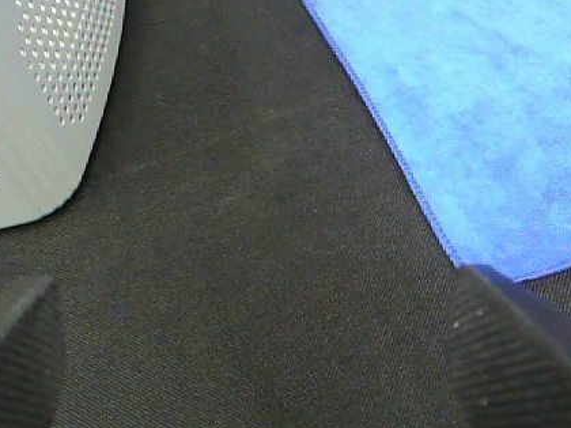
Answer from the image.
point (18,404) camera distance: 4 inches
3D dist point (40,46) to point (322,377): 10 inches
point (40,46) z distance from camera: 15 inches
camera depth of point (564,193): 16 inches
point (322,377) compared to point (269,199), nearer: point (322,377)
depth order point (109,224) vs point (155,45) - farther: point (155,45)
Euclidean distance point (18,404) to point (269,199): 13 inches
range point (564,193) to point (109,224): 11 inches
